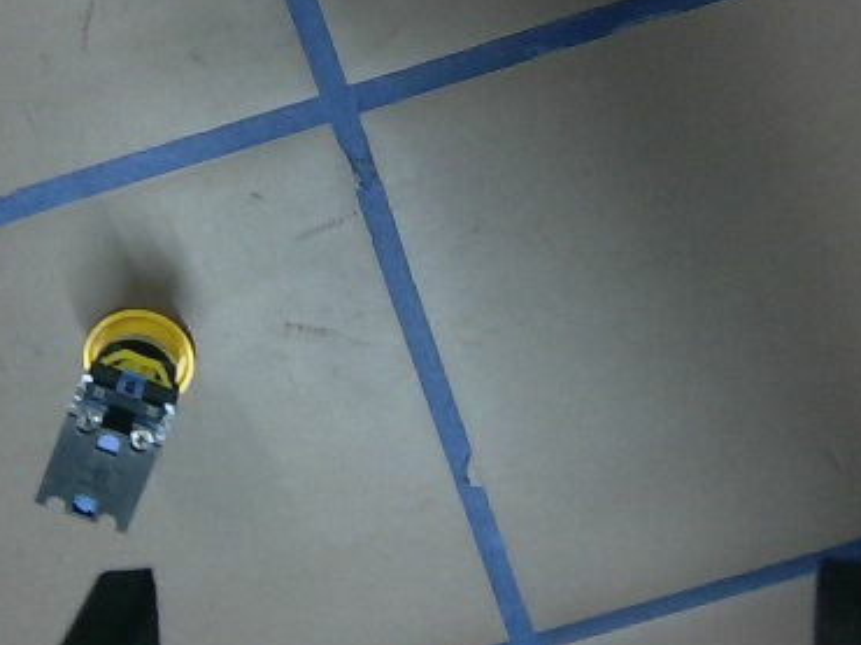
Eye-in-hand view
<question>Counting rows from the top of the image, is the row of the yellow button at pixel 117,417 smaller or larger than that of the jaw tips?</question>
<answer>Smaller.</answer>
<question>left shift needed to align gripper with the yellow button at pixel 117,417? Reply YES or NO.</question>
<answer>YES.</answer>
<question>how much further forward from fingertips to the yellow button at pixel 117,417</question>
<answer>Around 18.0 cm.</answer>
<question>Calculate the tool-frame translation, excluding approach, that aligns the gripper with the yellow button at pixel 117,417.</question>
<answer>10.2 cm to the left / 3.3 cm down.</answer>
